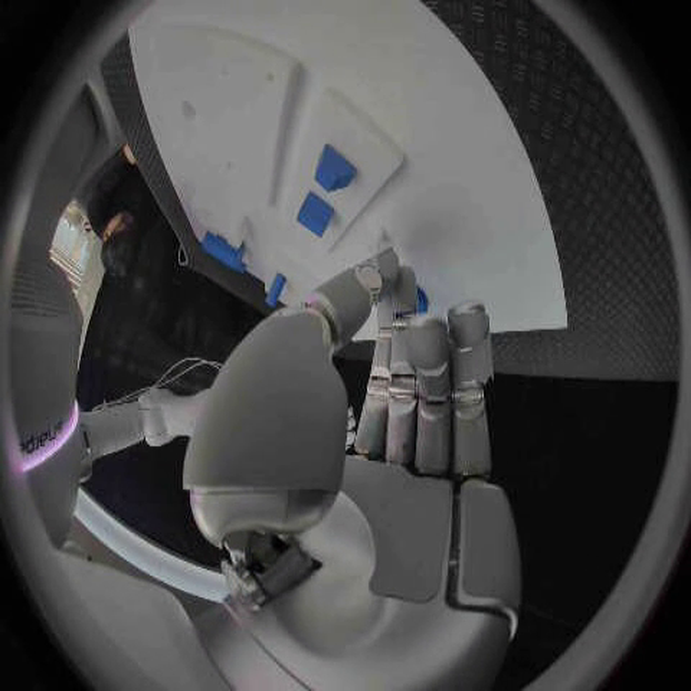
Could you estimate how far point column 439, row 170 is from the camera, in inches? A rough figure will do. Return JSON. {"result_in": 3}
Quick one: point column 275, row 196 or point column 409, row 212, which is farther out from the camera? Return JSON. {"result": "point column 275, row 196"}
Which is closest to the camera between point column 369, row 159 and point column 385, row 236? Return JSON. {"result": "point column 369, row 159"}
Is the distance from the camera to point column 318, row 156 greater than the distance to point column 216, row 195? Return JSON. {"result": false}
